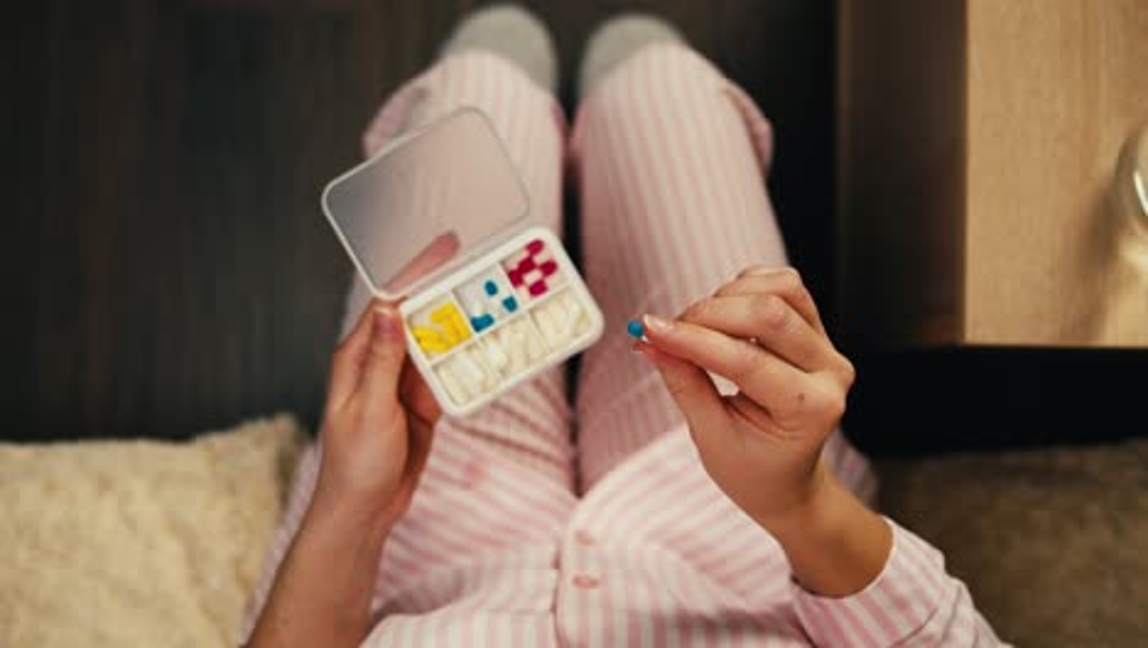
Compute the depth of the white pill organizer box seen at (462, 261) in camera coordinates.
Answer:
70.7 cm
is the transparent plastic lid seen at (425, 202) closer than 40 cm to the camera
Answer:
Nope
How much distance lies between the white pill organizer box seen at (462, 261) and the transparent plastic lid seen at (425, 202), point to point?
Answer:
3.9 cm
